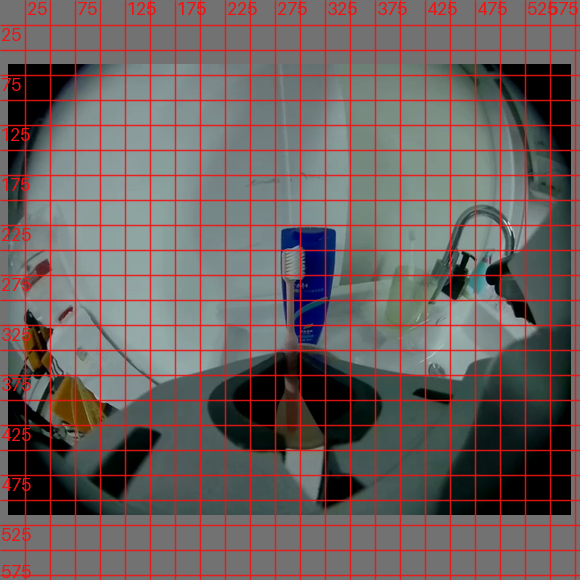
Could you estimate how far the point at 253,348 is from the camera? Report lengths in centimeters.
21.1cm
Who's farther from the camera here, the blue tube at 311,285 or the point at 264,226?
The point at 264,226
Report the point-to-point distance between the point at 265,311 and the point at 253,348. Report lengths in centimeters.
6.9cm
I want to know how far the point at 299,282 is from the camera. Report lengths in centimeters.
12.6cm
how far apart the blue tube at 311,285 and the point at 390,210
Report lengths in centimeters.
41.3cm
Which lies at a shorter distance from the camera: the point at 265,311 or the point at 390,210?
The point at 265,311
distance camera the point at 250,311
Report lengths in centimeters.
23.2cm
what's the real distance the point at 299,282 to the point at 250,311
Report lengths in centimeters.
14.2cm
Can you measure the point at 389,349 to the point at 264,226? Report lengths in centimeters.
30.2cm
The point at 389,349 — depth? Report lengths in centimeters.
19.7cm
